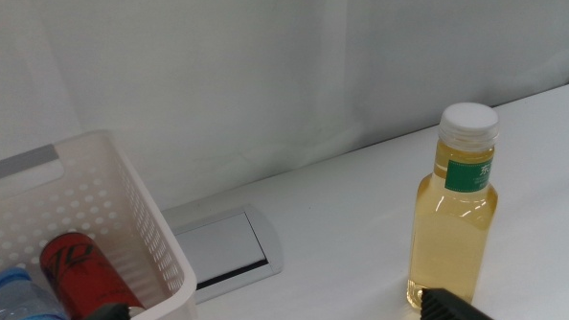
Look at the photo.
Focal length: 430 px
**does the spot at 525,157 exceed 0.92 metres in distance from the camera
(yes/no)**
no

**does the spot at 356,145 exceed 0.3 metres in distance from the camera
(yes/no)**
yes

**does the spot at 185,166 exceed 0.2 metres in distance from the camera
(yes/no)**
yes

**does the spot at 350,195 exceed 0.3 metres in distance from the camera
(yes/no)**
yes

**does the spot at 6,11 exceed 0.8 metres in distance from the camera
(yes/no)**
no

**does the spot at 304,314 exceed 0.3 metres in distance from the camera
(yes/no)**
yes

